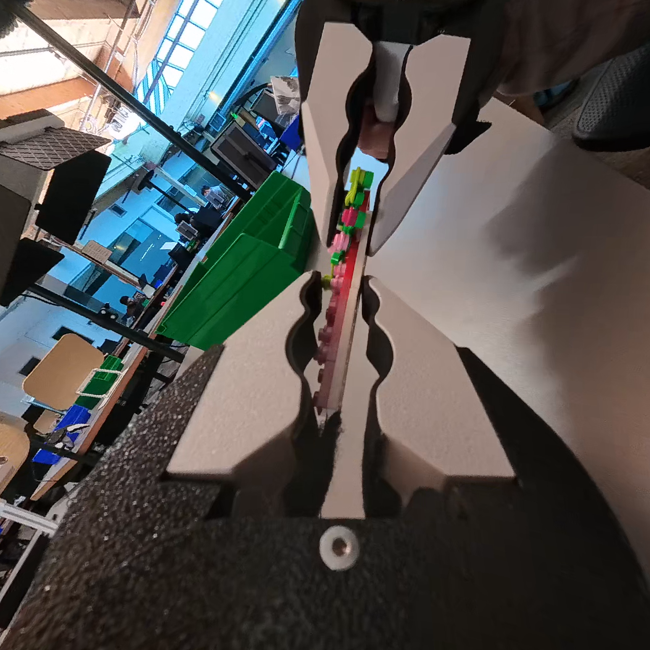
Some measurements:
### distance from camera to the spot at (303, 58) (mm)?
~150 mm

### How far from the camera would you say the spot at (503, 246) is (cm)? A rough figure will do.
~21 cm

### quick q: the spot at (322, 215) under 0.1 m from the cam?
no

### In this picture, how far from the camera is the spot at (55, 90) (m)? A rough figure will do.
~4.76 m

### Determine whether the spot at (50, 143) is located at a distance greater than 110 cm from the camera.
no

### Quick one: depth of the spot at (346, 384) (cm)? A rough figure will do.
~27 cm

